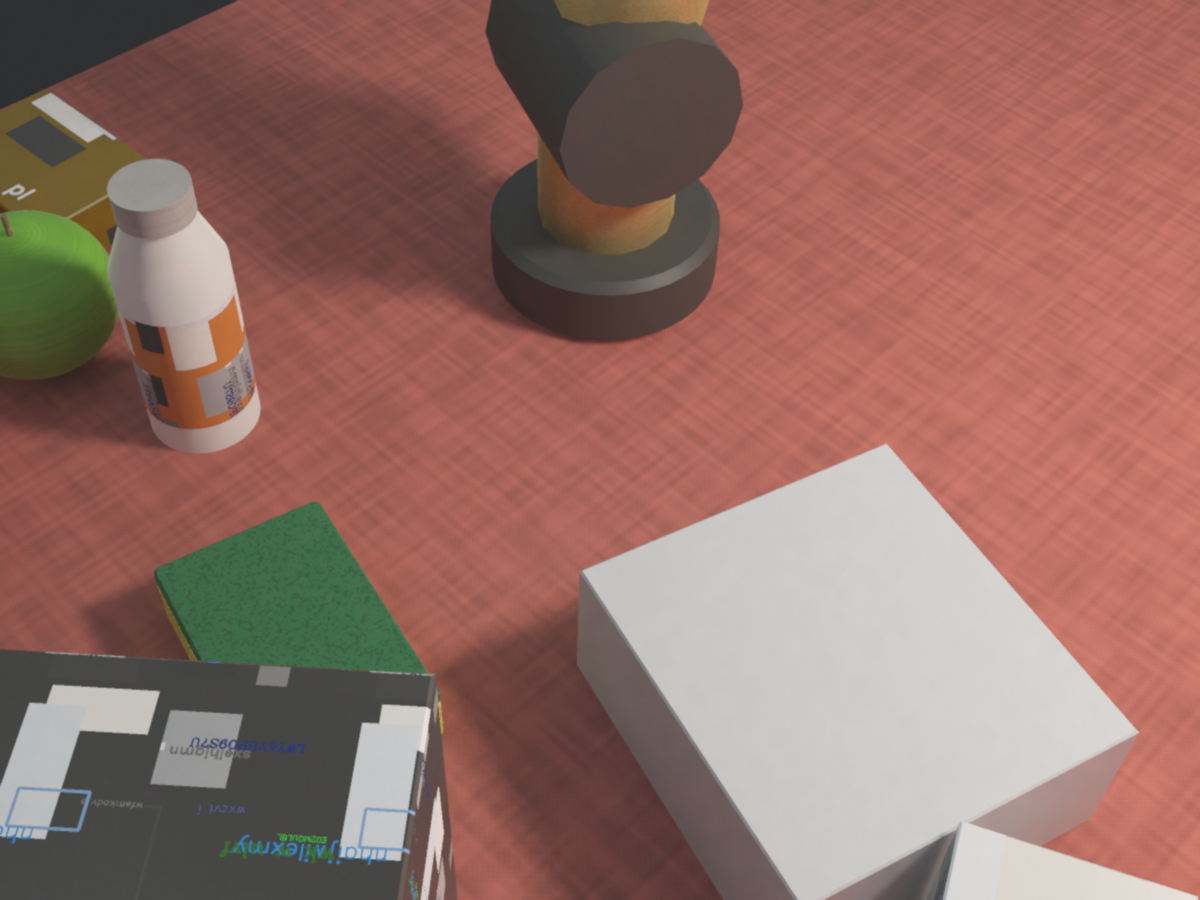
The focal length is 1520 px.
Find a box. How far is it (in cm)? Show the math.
Pixel: (841, 689)
Edges: (663, 801), (1010, 586)
Apparent size = sqrt((1010 - 663)^2 + (801 - 586)^2) = 408 px
Actual size: about 14.0 cm
Depth = focal length * actual size / apparent size = 1520 * 14.0 / 408 = 52.2 cm
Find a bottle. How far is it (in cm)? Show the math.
Pixel: (180, 310)
Edges: (121, 321), (236, 289)
Apparent size = sqrt((236 - 121)^2 + (321 - 289)^2) = 119 px
Actual size: about 4.5 cm
Depth = focal length * actual size / apparent size = 1520 * 4.5 / 119 = 57.5 cm
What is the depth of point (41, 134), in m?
0.724
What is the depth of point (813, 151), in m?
0.776
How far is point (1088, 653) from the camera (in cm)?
57.7
